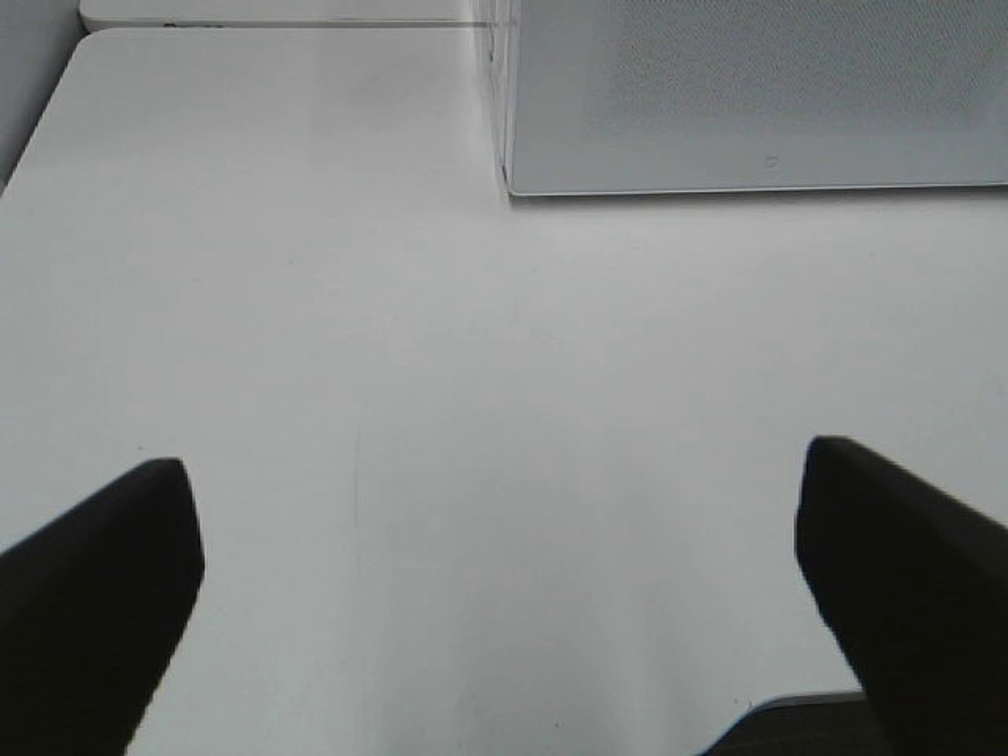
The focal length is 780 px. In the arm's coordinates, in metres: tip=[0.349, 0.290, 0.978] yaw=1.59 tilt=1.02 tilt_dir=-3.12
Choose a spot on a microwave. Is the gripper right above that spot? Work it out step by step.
Microwave: pixel (756, 95)
Spot straight below the gripper: below the image
Error right in the image ≈ 0.161 m
Error up in the image ≈ 0.366 m
Image right, in the arm's axes = (cos(yaw), sin(yaw)) = (cos(1.59), sin(1.59)) = (-0.019, 1.000)
Image up, in the arm's axes = (-sin(yaw), cos(yaw)) = (-1.000, -0.019)
Move = error right * image right + error up * image up = 0.161 * (-0.019, 1.000) + 0.366 * (-1.000, -0.019) = (-0.369, 0.154) m
Target = tip + move = (0.349, 0.290) + (-0.369, 0.154) = (-0.020, 0.444) m
Length of the move = sqrt((-0.369)^2 + 0.154^2) = 0.400 m
Lined up (within 0.02 m)? 0.400 >= 0.02, so no
